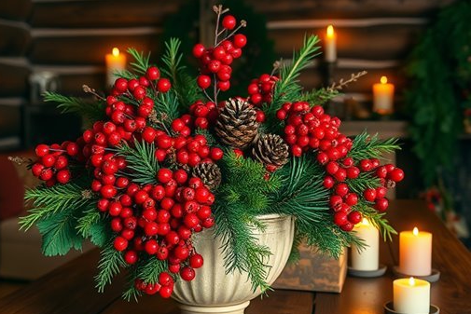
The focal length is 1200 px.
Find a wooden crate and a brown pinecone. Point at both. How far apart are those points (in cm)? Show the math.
Wooden crate: at (313, 272), depth ≈ 227.9 cm
Brown pinecone: at (237, 123), depth ≈ 183.0 cm
Gap across the image ≈ 30.7 cm
Depth gap = 227.9 - 183.0 = 44.9 cm
Total distance = √(gap across the image² + depth gap²) = √(30.7² + 44.9²) = 54.4 cm
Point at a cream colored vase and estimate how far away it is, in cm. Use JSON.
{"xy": [224, 293], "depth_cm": 191.3}
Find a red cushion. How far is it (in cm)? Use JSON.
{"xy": [5, 184], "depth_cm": 492.8}
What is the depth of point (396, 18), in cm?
545.0
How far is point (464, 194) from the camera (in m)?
5.37
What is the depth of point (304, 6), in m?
5.50
